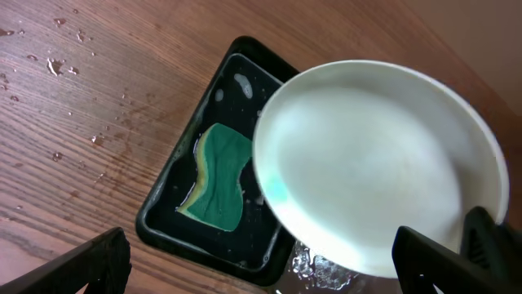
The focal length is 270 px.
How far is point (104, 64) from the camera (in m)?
0.296
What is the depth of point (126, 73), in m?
0.305
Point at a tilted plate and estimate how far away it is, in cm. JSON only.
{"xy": [375, 163], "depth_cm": 21.1}
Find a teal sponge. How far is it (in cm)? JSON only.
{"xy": [218, 176], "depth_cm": 31.7}
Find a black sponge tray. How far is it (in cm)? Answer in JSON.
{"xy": [159, 216], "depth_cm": 30.4}
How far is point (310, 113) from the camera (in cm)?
21.9
